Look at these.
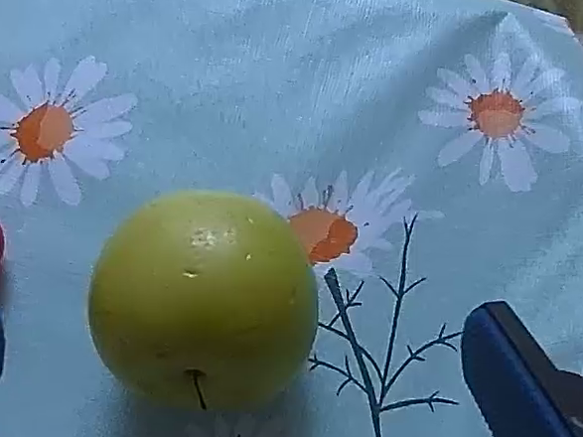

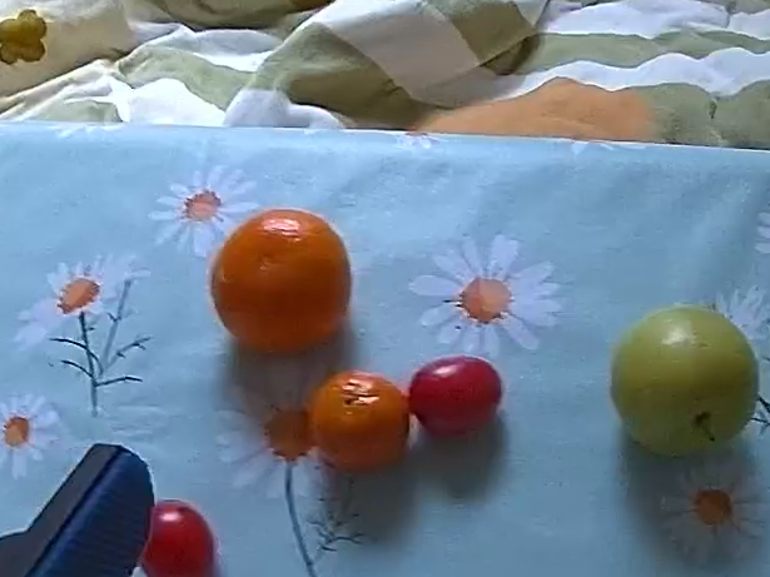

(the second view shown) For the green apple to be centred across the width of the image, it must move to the left.
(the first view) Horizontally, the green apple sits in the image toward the left.
